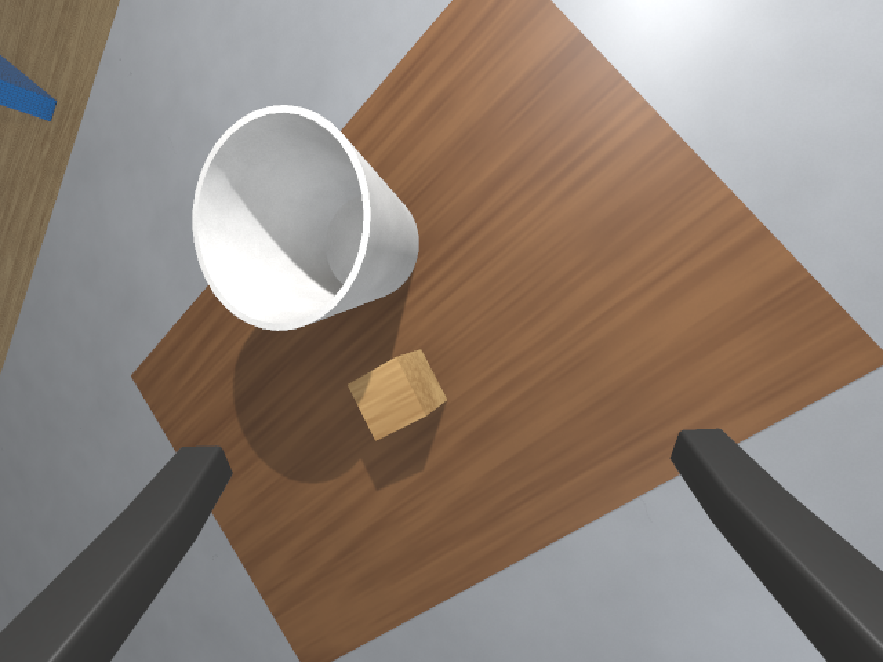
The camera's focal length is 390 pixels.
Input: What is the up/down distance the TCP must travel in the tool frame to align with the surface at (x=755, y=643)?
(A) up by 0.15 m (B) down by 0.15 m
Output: B
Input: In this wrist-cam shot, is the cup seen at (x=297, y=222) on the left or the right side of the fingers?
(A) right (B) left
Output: B
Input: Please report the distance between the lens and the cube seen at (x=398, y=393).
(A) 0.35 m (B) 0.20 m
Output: B
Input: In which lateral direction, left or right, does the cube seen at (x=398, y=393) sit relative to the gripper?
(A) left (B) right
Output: A
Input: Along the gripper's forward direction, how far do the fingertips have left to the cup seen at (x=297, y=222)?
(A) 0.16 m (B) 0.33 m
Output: A
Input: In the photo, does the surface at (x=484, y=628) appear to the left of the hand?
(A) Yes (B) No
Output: B
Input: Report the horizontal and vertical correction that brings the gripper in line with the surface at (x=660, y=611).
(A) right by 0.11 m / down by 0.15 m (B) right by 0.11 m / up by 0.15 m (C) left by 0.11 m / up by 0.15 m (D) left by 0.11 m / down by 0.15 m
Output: A
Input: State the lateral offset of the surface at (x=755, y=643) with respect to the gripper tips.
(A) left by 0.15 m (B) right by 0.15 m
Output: B
